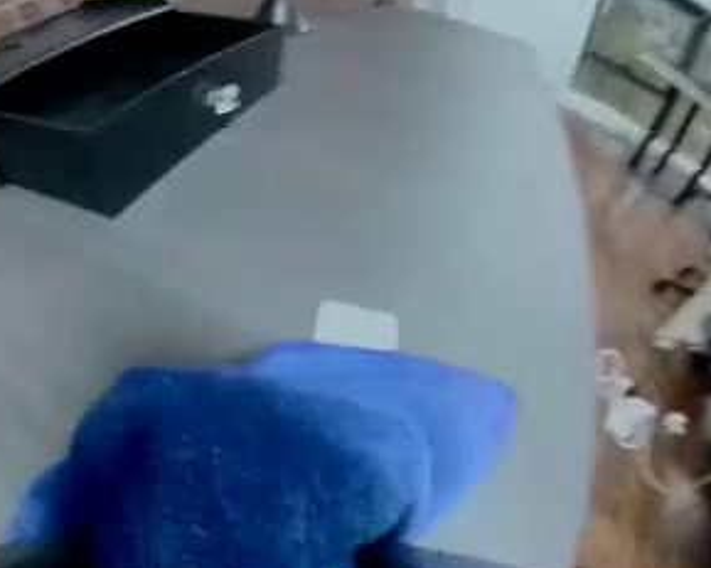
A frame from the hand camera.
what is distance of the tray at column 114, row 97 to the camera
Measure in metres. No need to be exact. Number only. 0.28
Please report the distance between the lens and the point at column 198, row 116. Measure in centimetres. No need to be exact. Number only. 25
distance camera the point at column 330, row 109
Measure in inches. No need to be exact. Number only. 13
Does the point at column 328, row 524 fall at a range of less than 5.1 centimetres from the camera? No.
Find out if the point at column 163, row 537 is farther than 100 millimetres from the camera No.
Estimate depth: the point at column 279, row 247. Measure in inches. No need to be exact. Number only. 8
